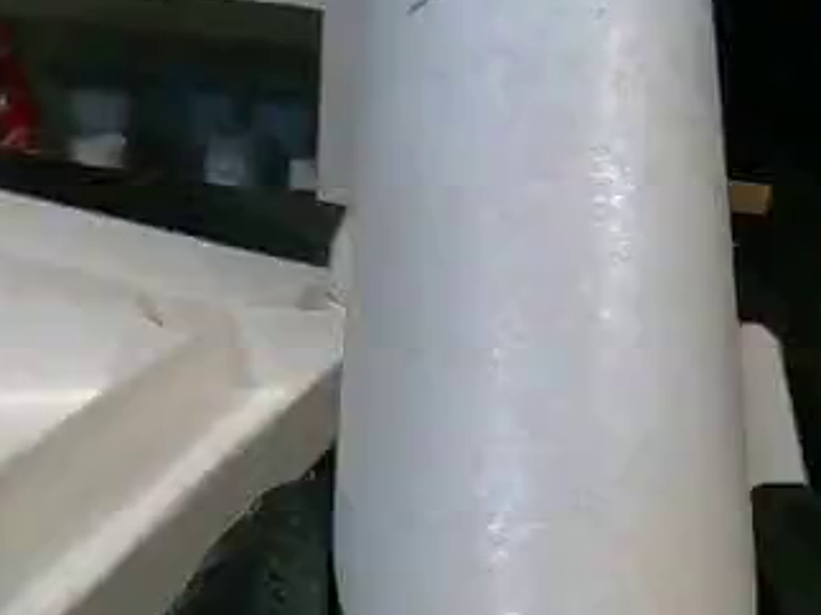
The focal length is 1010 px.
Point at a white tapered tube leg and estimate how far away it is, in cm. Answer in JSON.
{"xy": [545, 545], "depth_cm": 8.3}
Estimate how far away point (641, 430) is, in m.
0.087
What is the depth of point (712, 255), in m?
0.097
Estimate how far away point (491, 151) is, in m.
0.093
